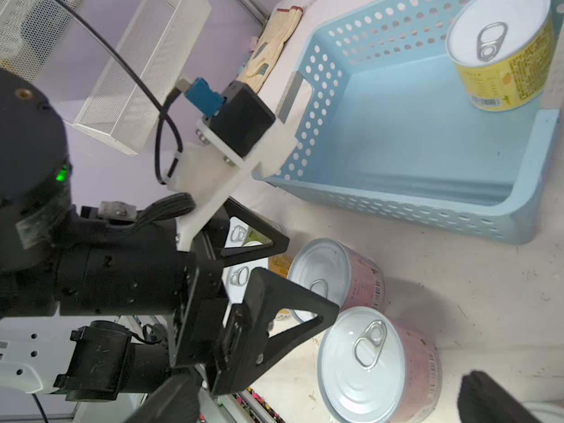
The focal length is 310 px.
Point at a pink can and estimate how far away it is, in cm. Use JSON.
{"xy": [328, 268], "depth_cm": 27.3}
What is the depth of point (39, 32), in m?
0.470
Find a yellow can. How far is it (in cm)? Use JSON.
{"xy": [500, 43], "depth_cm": 23.7}
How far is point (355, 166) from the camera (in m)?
0.381
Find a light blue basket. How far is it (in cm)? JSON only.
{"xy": [400, 152], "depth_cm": 34.2}
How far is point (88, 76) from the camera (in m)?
0.605
